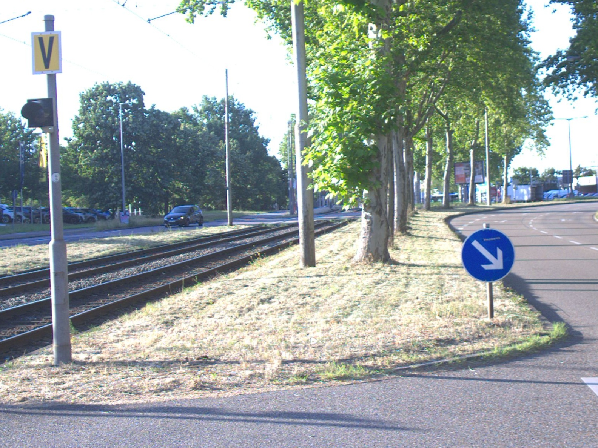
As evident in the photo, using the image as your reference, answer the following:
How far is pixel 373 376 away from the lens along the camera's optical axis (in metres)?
10.9

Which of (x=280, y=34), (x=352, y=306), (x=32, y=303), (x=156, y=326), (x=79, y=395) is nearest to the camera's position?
(x=79, y=395)

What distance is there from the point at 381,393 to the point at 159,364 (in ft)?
8.05

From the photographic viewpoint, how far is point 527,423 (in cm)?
878

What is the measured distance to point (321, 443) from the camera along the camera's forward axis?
8103 mm

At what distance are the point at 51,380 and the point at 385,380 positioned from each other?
284 cm

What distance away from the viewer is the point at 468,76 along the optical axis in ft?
261

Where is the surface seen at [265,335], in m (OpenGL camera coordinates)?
(-0.36, -1.20, -14.06)

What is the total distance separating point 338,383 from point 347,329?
382cm

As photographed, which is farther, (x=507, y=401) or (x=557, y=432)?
(x=507, y=401)

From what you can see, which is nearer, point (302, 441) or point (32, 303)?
point (302, 441)

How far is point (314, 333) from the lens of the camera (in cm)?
1402

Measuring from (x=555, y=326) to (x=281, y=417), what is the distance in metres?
6.40

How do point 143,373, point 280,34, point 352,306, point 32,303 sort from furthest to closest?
point 280,34 → point 32,303 → point 352,306 → point 143,373

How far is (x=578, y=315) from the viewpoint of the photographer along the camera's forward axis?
17265 millimetres

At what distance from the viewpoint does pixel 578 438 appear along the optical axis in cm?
818

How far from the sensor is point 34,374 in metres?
11.5

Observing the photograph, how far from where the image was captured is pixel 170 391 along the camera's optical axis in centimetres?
1036

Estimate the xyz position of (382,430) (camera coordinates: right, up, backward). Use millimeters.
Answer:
(551, -1353, -8529)

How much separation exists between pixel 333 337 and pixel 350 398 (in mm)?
3523

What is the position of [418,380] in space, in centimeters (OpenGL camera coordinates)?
(99, -130, -1078)

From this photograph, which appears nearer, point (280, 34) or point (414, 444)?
point (414, 444)

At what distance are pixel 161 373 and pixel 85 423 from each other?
208 cm
